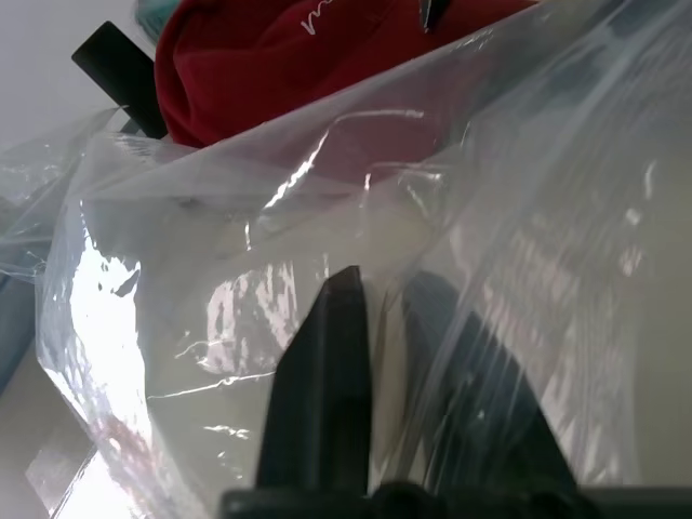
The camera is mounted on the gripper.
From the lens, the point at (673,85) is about 19.2 cm away.
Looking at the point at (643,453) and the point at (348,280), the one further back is the point at (643,453).
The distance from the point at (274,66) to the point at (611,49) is 17.4 cm.
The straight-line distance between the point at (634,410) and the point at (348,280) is 15.0 cm.
